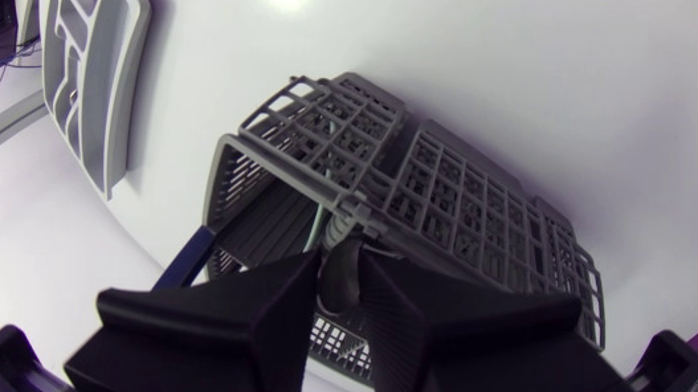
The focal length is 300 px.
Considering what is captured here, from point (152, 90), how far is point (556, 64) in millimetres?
378

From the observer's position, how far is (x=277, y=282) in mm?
64

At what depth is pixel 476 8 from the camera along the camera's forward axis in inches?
5.46

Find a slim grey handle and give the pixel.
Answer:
(341,286)

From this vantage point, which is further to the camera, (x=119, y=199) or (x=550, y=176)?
(x=119, y=199)

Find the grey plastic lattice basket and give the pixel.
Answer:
(458, 212)

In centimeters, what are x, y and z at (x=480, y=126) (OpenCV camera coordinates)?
(8.7, -4.5, 18.1)

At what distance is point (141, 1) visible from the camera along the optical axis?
0.177 metres

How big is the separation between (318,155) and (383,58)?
10.4cm

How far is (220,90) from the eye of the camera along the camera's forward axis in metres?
0.240

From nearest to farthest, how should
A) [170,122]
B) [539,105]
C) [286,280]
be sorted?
[286,280] < [539,105] < [170,122]

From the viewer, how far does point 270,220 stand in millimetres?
167

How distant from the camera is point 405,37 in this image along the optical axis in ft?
0.541

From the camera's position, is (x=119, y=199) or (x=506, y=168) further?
(x=119, y=199)

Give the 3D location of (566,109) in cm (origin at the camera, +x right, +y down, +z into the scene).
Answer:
(14.0, -5.2, 14.9)

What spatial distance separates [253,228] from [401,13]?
15.5 centimetres

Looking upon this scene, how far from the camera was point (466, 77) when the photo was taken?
0.544 feet

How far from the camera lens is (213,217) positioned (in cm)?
14.3

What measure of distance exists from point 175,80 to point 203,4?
0.092 metres
